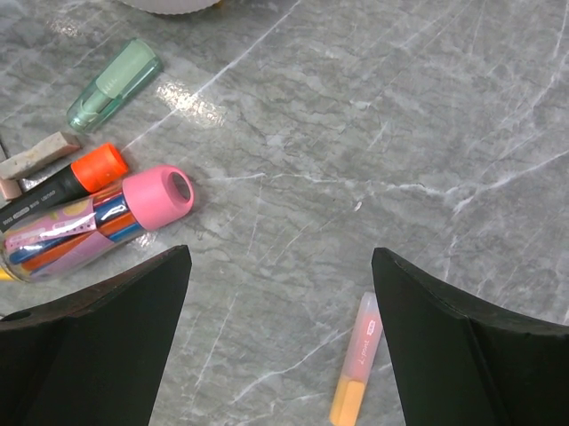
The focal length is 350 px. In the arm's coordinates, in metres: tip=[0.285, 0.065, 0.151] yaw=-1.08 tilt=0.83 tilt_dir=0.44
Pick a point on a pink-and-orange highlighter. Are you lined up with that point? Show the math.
Pink-and-orange highlighter: at (368, 328)
Going straight down, the gripper lands at: (276, 225)
Error right in the image ≈ 0.077 m
Error up in the image ≈ -0.085 m
Image right, in the arm's axes = (cos(yaw), sin(yaw)) = (cos(-1.08), sin(-1.08)) = (0.471, -0.882)
Image up, in the arm's axes = (-sin(yaw), cos(yaw)) = (0.882, 0.471)
Move = error right * image right + error up * image up = 0.077 * (0.471, -0.882) + (-0.085) * (0.882, 0.471) = (-0.039, -0.108) m
New position = tip + move = (0.285, 0.065) + (-0.039, -0.108) = (0.246, -0.043) m
Distance to move = sqrt((-0.039)^2 + (-0.108)^2) = 0.115 m
Lined up (within 0.02 m)? 0.115 >= 0.02, so no
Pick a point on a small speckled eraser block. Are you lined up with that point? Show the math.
Small speckled eraser block: at (58, 145)
Going straight down, the gripper lands at: (276, 225)
Error right in the image ≈ -0.160 m
Error up in the image ≈ 0.061 m
Image right, in the arm's axes = (cos(yaw), sin(yaw)) = (cos(-1.08), sin(-1.08)) = (0.471, -0.882)
Image up, in the arm's axes = (-sin(yaw), cos(yaw)) = (0.882, 0.471)
Move = error right * image right + error up * image up = -0.160 * (0.471, -0.882) + 0.061 * (0.882, 0.471) = (-0.022, 0.170) m
New position = tip + move = (0.285, 0.065) + (-0.022, 0.170) = (0.263, 0.235) m
Distance to move = sqrt((-0.022)^2 + 0.170^2) = 0.171 m
Lined up (within 0.02 m)? 0.171 >= 0.02, so no
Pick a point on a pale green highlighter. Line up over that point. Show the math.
Pale green highlighter: at (137, 64)
Going straight down, the gripper lands at: (276, 225)
Error right in the image ≈ -0.104 m
Error up in the image ≈ 0.123 m
Image right, in the arm's axes = (cos(yaw), sin(yaw)) = (cos(-1.08), sin(-1.08)) = (0.471, -0.882)
Image up, in the arm's axes = (-sin(yaw), cos(yaw)) = (0.882, 0.471)
Move = error right * image right + error up * image up = -0.104 * (0.471, -0.882) + 0.123 * (0.882, 0.471) = (0.060, 0.150) m
New position = tip + move = (0.285, 0.065) + (0.060, 0.150) = (0.345, 0.215) m
Distance to move = sqrt(0.060^2 + 0.150^2) = 0.162 m
Lined up already (within 0.02 m)? 0.162 >= 0.02, so no
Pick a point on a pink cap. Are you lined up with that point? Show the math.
Pink cap: at (156, 203)
Going straight down, the gripper lands at: (276, 225)
Error right in the image ≈ -0.083 m
Error up in the image ≈ 0.018 m
Image right, in the arm's axes = (cos(yaw), sin(yaw)) = (cos(-1.08), sin(-1.08)) = (0.471, -0.882)
Image up, in the arm's axes = (-sin(yaw), cos(yaw)) = (0.882, 0.471)
Move = error right * image right + error up * image up = -0.083 * (0.471, -0.882) + 0.018 * (0.882, 0.471) = (-0.023, 0.082) m
New position = tip + move = (0.285, 0.065) + (-0.023, 0.082) = (0.262, 0.147) m
Distance to move = sqrt((-0.023)^2 + 0.082^2) = 0.085 m
Lined up (within 0.02 m)? 0.085 >= 0.02, so no
